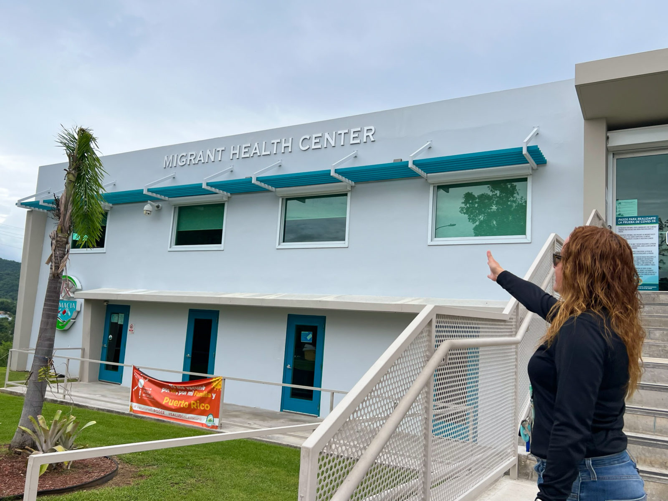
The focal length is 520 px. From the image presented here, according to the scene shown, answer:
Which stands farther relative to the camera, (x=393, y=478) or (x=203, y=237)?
(x=203, y=237)

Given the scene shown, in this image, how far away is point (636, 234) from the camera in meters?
8.05

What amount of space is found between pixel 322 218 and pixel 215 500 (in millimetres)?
7120

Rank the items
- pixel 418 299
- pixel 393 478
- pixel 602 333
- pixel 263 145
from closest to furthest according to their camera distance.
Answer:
pixel 602 333, pixel 393 478, pixel 418 299, pixel 263 145

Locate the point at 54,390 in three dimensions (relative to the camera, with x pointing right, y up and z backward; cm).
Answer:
(-680, -342, -1265)

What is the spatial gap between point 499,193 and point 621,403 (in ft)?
28.1

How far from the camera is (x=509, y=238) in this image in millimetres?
9648

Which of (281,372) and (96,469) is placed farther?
(281,372)

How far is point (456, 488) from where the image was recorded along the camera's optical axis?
291 cm

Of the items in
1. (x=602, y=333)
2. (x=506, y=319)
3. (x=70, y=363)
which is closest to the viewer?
(x=602, y=333)

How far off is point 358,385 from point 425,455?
0.83m

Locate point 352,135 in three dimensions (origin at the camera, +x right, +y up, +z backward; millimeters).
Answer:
(409, 2600, -11703)

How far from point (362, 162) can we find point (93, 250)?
9149 mm

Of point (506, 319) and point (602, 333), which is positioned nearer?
point (602, 333)

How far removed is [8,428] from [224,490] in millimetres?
4800

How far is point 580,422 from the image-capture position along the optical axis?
161 cm

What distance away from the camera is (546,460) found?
175cm

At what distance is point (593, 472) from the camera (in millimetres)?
1749

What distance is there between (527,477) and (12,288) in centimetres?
4462

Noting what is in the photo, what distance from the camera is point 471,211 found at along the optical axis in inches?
399

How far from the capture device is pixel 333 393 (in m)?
9.78

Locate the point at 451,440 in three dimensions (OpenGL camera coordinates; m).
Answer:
(0.65, -1.05, -2.87)

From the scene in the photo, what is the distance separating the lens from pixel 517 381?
13.0 feet
